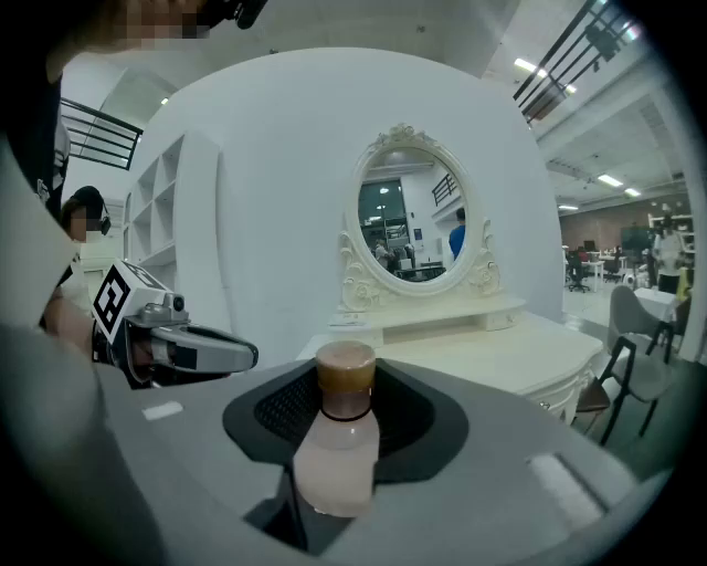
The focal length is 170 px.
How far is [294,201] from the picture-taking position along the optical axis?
0.677 m

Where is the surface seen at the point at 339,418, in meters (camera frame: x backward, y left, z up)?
(-0.088, 0.008, -0.087)

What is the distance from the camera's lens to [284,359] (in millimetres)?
775

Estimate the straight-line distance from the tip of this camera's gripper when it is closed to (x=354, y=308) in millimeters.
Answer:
549

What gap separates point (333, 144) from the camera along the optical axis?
0.619 m

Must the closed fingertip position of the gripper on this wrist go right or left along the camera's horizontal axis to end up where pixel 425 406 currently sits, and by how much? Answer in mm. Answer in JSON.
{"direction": "right", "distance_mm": 37}

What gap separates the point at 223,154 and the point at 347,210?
0.893 m

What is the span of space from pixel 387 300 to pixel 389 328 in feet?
0.365

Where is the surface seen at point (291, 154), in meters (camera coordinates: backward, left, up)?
(-0.653, 0.289, 0.595)

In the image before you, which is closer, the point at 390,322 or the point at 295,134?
the point at 390,322

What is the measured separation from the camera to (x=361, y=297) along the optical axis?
63.8cm

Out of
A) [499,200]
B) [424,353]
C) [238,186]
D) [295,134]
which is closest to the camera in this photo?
[424,353]

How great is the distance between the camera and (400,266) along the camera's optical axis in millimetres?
654

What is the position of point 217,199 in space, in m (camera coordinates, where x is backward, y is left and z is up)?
(-0.734, 0.761, 0.454)

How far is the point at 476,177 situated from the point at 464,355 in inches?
27.03

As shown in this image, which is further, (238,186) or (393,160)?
(238,186)

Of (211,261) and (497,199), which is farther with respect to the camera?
(211,261)

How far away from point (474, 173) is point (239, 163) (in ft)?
3.784

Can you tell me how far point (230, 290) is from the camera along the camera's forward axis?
77.6 centimetres

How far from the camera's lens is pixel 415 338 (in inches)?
22.49

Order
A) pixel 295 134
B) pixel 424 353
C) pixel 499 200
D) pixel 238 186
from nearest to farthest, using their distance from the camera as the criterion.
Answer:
pixel 424 353
pixel 499 200
pixel 295 134
pixel 238 186

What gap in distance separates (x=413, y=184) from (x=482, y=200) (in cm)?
29.4

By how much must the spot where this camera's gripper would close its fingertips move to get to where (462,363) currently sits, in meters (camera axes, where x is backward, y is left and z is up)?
(-0.276, -0.308, -0.174)

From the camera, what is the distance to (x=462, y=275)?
0.586 metres

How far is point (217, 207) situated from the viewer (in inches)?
29.07

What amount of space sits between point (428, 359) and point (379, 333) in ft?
0.576

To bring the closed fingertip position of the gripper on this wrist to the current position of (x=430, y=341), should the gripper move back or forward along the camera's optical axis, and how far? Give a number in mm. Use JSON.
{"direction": "forward", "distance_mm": 432}
